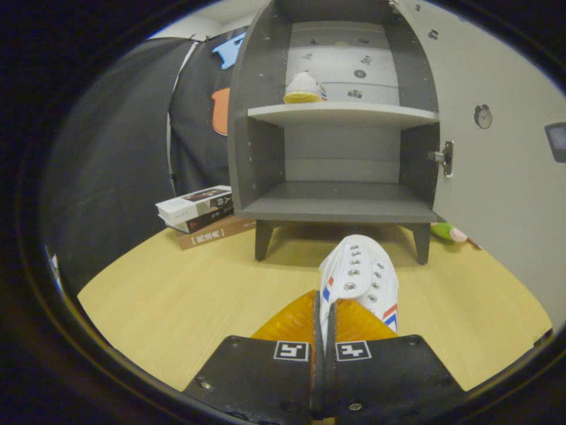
The open shoe cabinet located at x=344, y=200 — depth?
=> Around 14.5 in.
how far away is the surface at x=272, y=78 from the camera in this shot
=> Its depth is about 14.9 in.
Find the depth of the surface at x=199, y=292.
=> Maybe 11.5 in.
